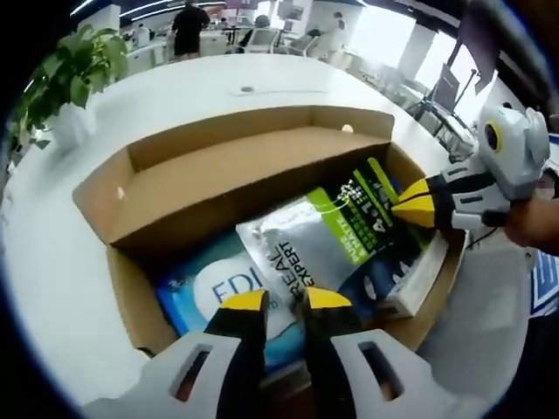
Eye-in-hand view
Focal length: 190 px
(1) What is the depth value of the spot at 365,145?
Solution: 17.4 centimeters
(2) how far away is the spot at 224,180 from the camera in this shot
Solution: 12.0 centimeters
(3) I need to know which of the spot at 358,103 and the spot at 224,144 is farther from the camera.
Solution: the spot at 358,103
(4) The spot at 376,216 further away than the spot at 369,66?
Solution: nope
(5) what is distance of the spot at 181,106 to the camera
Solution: 30.7 centimeters
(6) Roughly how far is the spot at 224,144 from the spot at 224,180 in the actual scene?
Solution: 12.5 centimeters
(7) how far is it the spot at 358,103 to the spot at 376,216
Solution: 49.7 centimeters
